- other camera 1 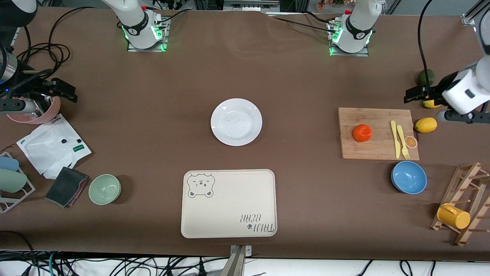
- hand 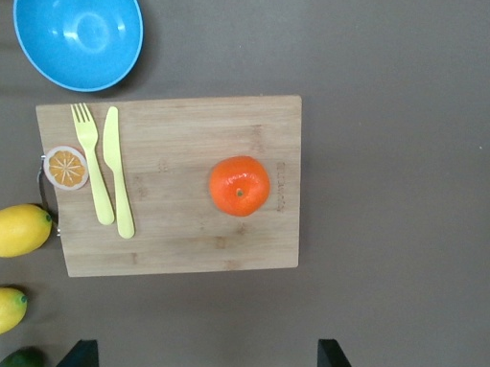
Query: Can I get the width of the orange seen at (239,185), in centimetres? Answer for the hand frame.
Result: 7.1 centimeters
